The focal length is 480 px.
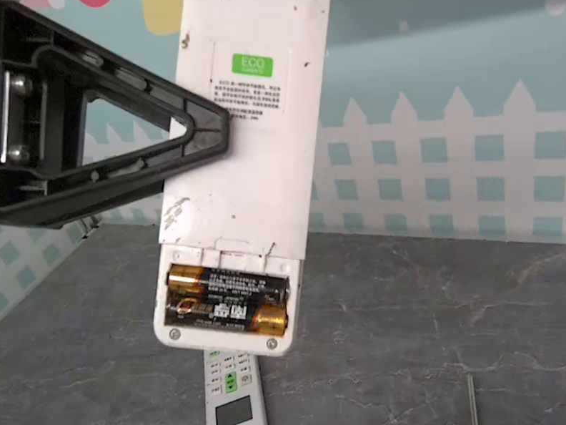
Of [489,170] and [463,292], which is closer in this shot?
[463,292]

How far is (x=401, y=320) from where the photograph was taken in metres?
0.487

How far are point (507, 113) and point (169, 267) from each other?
1.456 feet

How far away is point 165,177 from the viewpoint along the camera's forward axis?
17.4cm

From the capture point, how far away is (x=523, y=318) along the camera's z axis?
0.445 meters

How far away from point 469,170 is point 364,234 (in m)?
0.173

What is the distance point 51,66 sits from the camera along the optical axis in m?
0.169

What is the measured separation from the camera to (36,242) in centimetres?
85.8

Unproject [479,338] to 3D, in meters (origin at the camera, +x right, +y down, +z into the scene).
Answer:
(0.186, 0.112, 0.442)

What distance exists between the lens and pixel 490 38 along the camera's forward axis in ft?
1.566

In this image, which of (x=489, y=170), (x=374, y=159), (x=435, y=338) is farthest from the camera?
(x=374, y=159)

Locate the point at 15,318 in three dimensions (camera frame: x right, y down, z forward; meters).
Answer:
(-0.392, 0.148, 0.708)

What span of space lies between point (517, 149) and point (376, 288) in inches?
8.17

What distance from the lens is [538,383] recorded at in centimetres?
39.0

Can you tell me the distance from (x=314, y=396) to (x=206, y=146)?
0.335 m

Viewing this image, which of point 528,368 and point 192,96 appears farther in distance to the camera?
point 528,368

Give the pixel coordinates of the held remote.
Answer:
[249, 163]

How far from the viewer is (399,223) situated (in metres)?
0.637
